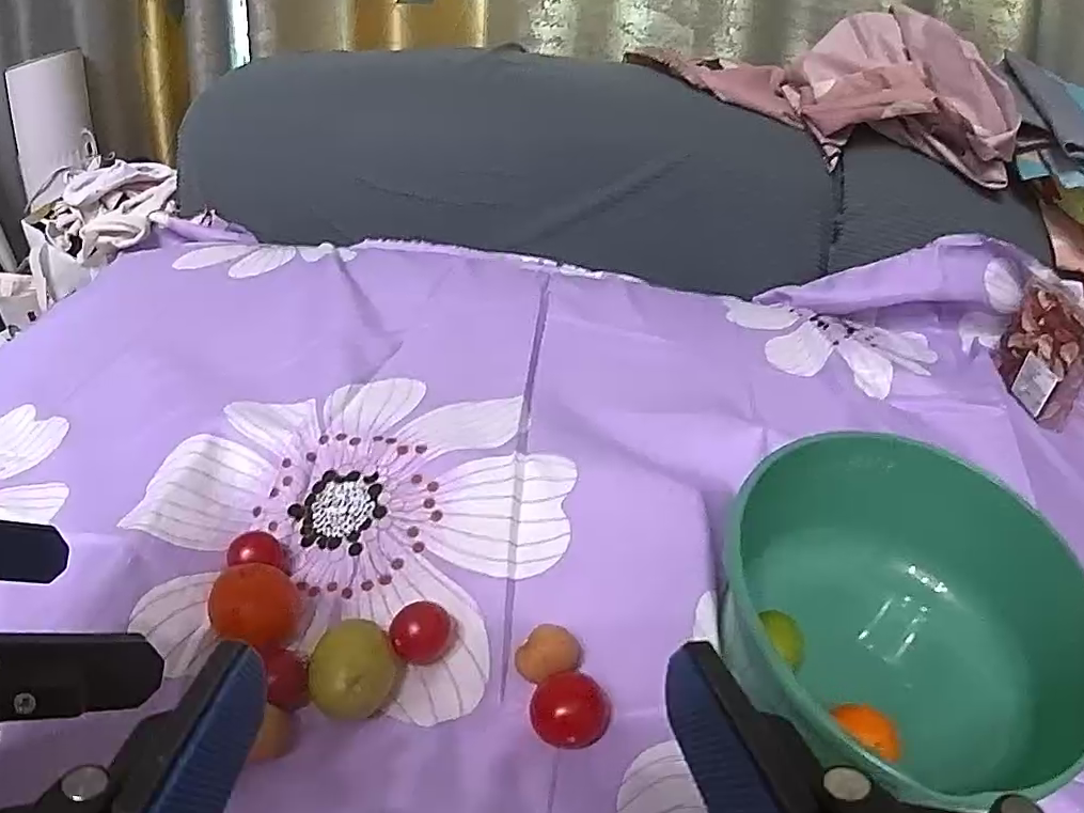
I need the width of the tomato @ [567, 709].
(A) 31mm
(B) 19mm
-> A
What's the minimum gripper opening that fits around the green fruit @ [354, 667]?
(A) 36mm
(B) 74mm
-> A
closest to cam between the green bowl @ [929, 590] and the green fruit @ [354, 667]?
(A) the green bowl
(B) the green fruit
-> B
